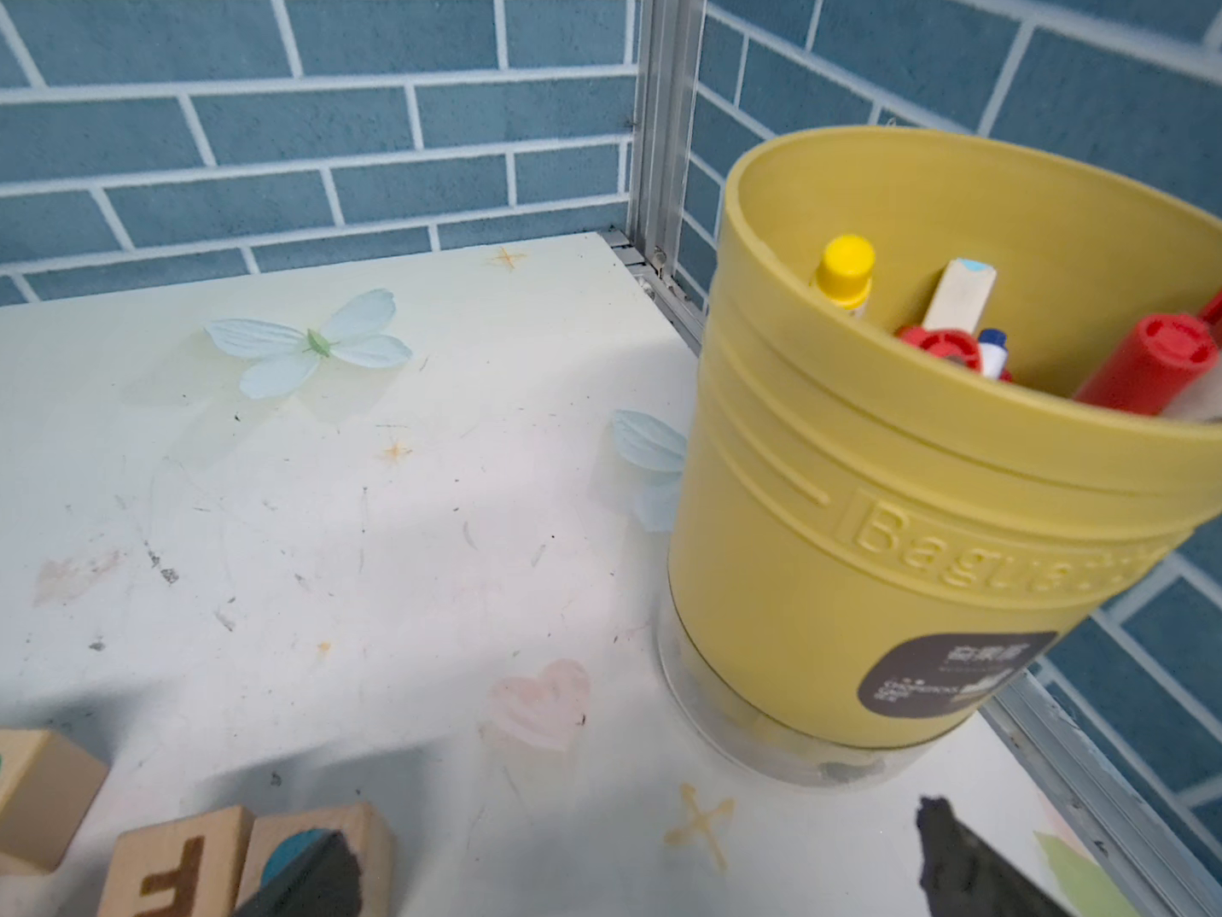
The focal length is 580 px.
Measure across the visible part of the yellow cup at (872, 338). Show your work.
True span ≈ 11.0 cm
Endpoints: (733, 166), (1093, 611)
Span in the image = sqrt((1093 - 733)^2 + (611 - 166)^2) = 572 px
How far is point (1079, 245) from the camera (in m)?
0.149
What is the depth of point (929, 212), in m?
0.161
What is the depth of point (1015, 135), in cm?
22.6
